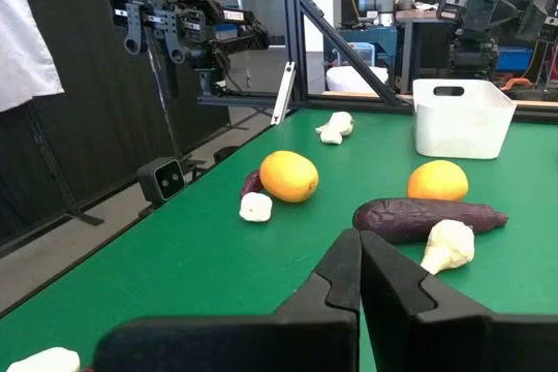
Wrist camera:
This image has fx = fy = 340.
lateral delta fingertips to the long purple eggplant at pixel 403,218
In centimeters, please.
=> right by 6.1 centimeters
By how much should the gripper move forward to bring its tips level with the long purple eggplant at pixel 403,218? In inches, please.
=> 7.5 inches
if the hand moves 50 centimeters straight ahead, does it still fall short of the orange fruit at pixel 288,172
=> no
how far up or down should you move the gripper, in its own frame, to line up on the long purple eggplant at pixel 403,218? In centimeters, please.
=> down by 8.4 centimeters
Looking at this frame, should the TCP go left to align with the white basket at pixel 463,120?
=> no
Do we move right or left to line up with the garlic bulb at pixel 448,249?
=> right
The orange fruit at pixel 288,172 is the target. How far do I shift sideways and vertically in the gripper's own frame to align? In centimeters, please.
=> left by 5.5 centimeters / down by 6.2 centimeters
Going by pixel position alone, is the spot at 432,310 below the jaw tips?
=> yes
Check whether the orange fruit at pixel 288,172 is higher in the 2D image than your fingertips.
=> yes
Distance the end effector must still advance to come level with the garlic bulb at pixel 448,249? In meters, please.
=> 0.151 meters
